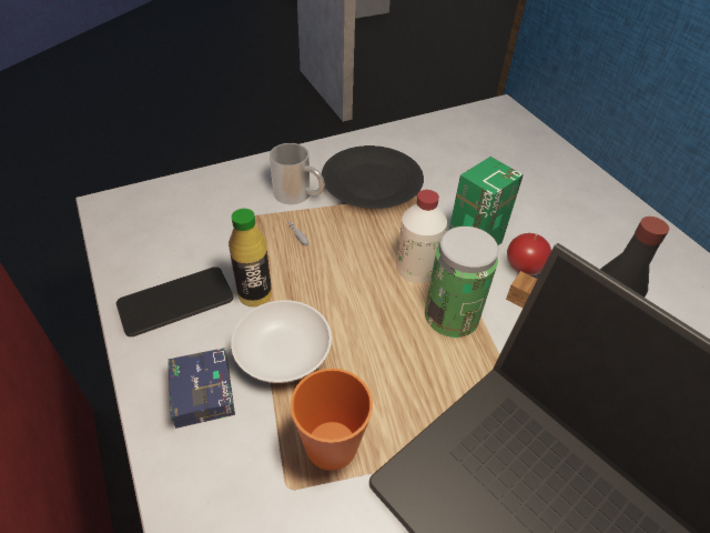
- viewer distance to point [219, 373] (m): 0.689
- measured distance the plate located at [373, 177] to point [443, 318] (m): 0.370
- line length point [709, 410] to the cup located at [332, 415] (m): 0.397
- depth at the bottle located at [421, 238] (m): 0.776
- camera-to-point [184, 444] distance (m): 0.655
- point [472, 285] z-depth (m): 0.689
